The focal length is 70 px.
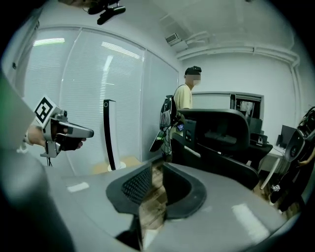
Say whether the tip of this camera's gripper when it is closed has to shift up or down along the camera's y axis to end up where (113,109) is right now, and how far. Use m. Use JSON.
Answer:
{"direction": "up", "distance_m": 0.224}

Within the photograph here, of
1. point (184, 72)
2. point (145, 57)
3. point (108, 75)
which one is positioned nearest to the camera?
point (108, 75)

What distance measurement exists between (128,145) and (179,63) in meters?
2.436

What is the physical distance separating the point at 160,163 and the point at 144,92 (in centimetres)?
149.4

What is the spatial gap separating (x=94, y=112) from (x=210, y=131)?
1119mm

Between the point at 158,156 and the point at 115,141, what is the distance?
1270 millimetres

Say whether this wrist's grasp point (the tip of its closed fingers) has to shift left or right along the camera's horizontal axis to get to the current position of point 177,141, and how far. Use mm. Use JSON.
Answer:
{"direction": "right", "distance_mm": 134}

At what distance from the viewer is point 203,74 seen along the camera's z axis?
1.511 meters

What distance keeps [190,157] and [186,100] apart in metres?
0.541

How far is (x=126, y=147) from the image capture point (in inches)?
45.61

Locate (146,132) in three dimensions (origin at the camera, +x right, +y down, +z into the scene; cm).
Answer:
(-20.1, 12.6, 138.9)

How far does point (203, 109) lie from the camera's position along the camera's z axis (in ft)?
0.650

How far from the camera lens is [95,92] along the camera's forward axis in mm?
717

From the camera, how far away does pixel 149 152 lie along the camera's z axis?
5.038ft

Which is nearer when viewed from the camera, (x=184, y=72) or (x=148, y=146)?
(x=148, y=146)

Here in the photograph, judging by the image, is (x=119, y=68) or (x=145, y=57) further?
(x=145, y=57)

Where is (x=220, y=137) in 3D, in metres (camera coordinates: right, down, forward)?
(0.215, 0.041, 0.206)

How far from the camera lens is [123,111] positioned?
1029mm

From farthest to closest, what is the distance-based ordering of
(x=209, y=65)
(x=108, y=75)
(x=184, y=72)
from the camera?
(x=184, y=72) → (x=209, y=65) → (x=108, y=75)

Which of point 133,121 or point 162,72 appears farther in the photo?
point 162,72

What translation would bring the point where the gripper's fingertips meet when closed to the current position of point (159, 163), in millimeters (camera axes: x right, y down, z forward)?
(55, 786, 1469)

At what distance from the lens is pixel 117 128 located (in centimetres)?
100.3

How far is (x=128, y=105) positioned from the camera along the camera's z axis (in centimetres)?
106.0

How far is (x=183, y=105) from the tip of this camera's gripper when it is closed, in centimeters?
66.9

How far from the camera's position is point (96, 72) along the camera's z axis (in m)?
0.661

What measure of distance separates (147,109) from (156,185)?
1297 millimetres

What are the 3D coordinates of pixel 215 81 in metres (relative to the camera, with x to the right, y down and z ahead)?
(1.405, -1.066, 1.352)
